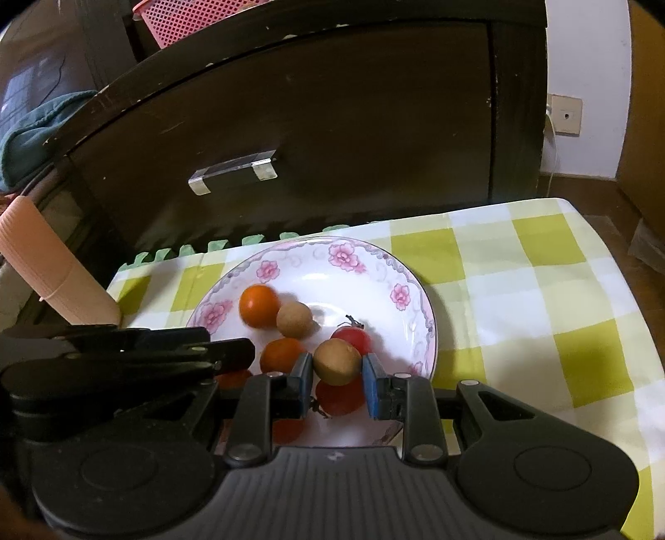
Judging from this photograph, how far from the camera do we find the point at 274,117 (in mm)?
215

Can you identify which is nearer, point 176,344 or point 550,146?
point 176,344

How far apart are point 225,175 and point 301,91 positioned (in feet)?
0.32

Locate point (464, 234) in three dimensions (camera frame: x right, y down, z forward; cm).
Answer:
(10.6, -4.4, 23.7)

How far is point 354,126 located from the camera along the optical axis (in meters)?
0.21

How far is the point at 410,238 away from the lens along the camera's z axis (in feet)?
0.83

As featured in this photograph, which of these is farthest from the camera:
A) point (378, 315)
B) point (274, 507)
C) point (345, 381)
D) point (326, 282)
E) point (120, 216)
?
point (120, 216)

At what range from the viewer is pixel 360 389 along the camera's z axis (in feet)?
0.54

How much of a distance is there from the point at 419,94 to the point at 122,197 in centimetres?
33.0

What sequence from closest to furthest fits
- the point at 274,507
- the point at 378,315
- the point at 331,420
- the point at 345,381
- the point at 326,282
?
the point at 274,507 → the point at 345,381 → the point at 331,420 → the point at 378,315 → the point at 326,282

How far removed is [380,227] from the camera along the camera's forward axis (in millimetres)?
269

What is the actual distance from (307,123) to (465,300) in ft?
0.59

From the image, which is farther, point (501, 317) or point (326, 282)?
point (326, 282)

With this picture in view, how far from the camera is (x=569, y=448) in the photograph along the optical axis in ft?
0.15

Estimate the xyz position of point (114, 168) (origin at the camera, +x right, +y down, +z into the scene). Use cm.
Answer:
(-24.3, -13.3, 25.8)

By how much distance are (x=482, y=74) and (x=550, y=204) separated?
0.440ft

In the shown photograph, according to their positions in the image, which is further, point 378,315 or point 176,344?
point 378,315

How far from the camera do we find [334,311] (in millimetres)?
223

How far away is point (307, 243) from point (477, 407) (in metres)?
0.19

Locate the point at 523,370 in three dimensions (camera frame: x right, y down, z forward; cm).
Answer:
(11.8, 5.1, 16.4)

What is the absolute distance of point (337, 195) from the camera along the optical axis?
10.50 inches

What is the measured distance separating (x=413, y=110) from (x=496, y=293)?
0.483 ft

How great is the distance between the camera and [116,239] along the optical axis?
347 millimetres
